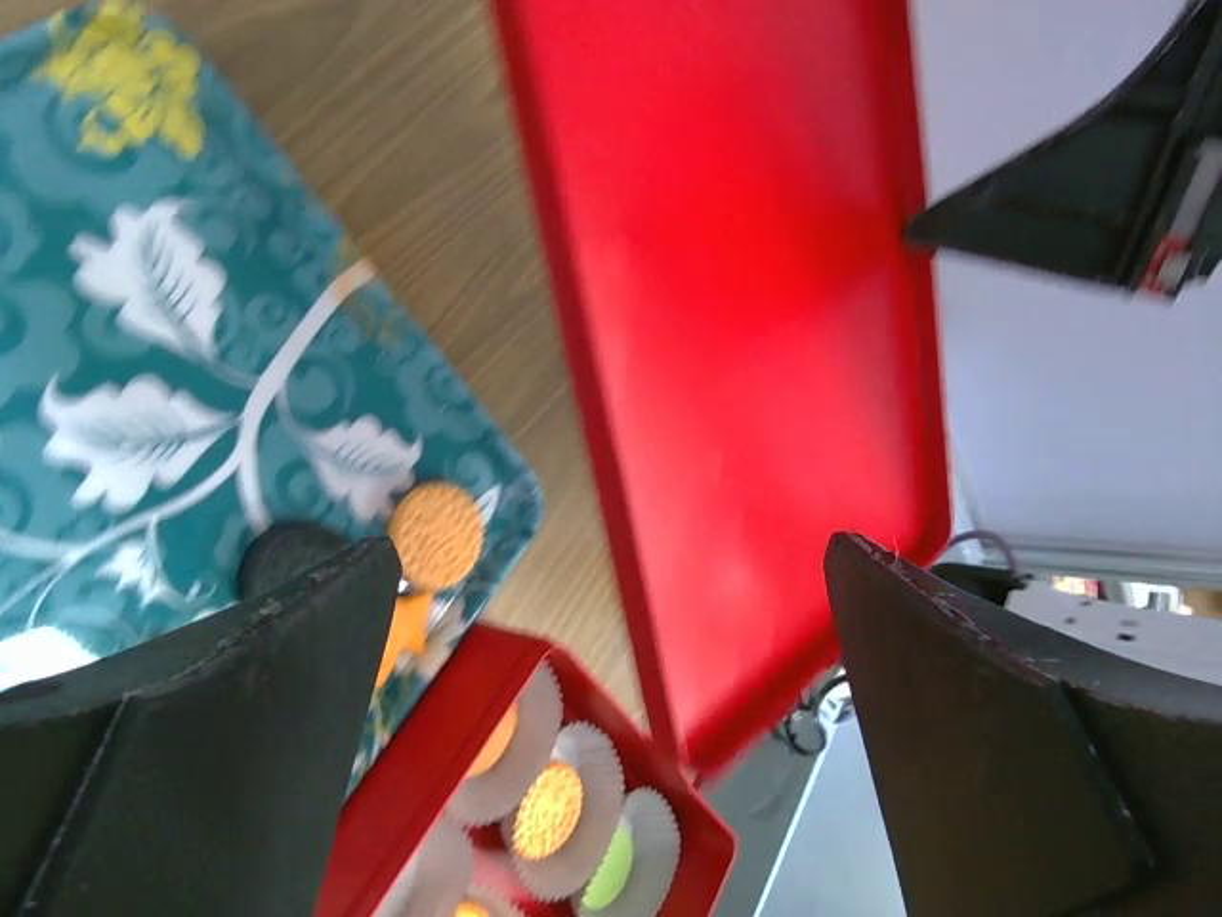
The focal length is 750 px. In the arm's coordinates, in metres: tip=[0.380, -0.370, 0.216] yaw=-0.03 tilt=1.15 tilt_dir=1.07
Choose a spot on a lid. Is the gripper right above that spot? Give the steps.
Lid: at (722, 151)
Spot straight below the gripper: (261, 538)
Error right in the image: about 0.073 m
Error up in the image: about 0.117 m
Image right, in the arm's axes = (cos(yaw), sin(yaw)) = (cos(-0.03), sin(-0.03)) = (1.000, -0.030)
Image up, in the arm's axes = (-sin(yaw), cos(yaw)) = (0.030, 1.000)
Move = error right * image right + error up * image up = 0.073 * (1.000, -0.030) + 0.117 * (0.030, 1.000) = (0.077, 0.115) m
Target = tip + move = (0.380, -0.370) + (0.077, 0.115) = (0.457, -0.255) m
Length of the move = sqrt(0.077^2 + 0.115^2) = 0.138 m
Lined up (within 0.02 m)? 0.138 >= 0.02, so no
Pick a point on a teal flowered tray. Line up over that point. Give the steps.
Teal flowered tray: at (214, 373)
Spot straight below the gripper: (261, 538)
Error right in the image: about -0.016 m
Error up in the image: about 0.062 m
Image right, in the arm's axes = (cos(yaw), sin(yaw)) = (cos(-0.03), sin(-0.03)) = (1.000, -0.030)
Image up, in the arm's axes = (-sin(yaw), cos(yaw)) = (0.030, 1.000)
Move = error right * image right + error up * image up = -0.016 * (1.000, -0.030) + 0.062 * (0.030, 1.000) = (-0.014, 0.062) m
Target = tip + move = (0.380, -0.370) + (-0.014, 0.062) = (0.366, -0.308) m
Length of the move = sqrt((-0.014)^2 + 0.062^2) = 0.064 m
Lined up already (within 0.02 m)? 0.064 >= 0.02, so no
